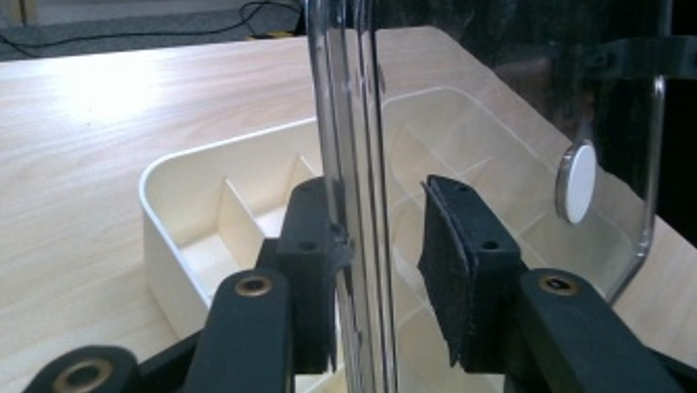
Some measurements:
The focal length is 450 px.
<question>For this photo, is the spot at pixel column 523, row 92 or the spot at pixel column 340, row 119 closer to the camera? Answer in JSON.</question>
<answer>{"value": "spot at pixel column 340, row 119"}</answer>
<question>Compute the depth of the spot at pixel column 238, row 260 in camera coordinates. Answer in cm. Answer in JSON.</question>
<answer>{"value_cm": 28.7}</answer>
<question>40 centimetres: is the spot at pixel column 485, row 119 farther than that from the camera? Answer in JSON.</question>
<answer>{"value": false}</answer>
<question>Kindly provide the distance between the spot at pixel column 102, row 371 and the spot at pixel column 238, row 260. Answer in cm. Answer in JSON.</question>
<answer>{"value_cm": 23.6}</answer>
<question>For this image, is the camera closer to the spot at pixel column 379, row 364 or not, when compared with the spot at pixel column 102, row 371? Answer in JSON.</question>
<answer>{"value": false}</answer>
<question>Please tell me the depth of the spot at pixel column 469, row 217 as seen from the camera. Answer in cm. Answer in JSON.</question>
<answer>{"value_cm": 8.6}</answer>
